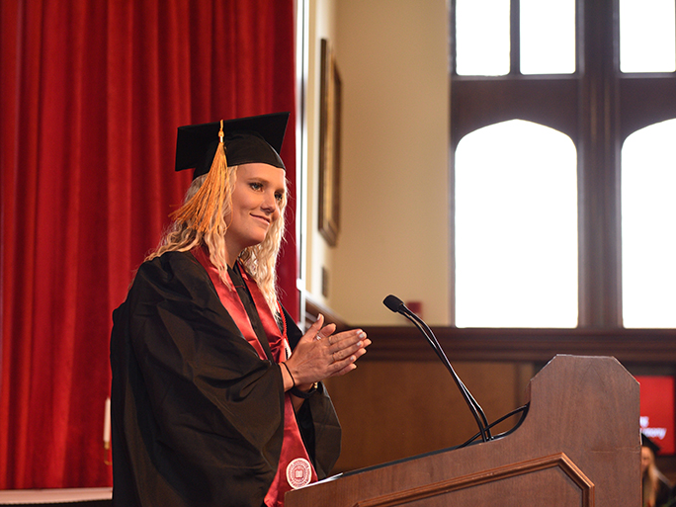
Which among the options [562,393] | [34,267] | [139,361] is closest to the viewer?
[562,393]

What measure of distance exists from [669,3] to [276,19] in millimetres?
5589

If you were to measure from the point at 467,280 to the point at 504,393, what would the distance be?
147cm

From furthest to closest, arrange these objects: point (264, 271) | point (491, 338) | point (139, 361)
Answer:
1. point (491, 338)
2. point (264, 271)
3. point (139, 361)

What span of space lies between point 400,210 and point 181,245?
18.0ft

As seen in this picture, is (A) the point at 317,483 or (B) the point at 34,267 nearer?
(A) the point at 317,483

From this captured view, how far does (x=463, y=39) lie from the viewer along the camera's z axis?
7949 millimetres

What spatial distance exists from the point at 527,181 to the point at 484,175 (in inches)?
17.3

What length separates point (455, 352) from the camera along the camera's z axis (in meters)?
6.71

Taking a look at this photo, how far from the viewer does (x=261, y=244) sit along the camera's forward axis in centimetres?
238

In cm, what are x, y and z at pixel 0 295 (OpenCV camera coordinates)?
(-150, 19, 338)

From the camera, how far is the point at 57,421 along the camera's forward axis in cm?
340

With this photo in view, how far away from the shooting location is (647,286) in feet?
24.7

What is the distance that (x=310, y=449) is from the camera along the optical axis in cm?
215

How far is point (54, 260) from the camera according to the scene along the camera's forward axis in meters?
3.49

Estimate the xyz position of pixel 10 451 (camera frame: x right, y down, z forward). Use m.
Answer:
(-1.45, 0.88, 3.36)

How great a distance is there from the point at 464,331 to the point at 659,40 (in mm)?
3834

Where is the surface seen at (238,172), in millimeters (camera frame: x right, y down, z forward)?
(-287, -234, 2186)

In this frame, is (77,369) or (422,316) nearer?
(77,369)

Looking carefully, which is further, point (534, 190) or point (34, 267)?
point (534, 190)

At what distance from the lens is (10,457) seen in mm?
3357

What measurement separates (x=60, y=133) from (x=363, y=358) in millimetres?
3826

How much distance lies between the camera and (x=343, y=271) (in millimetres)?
7441
